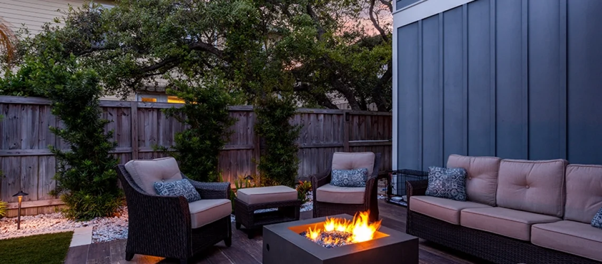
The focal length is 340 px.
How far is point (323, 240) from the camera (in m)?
2.53
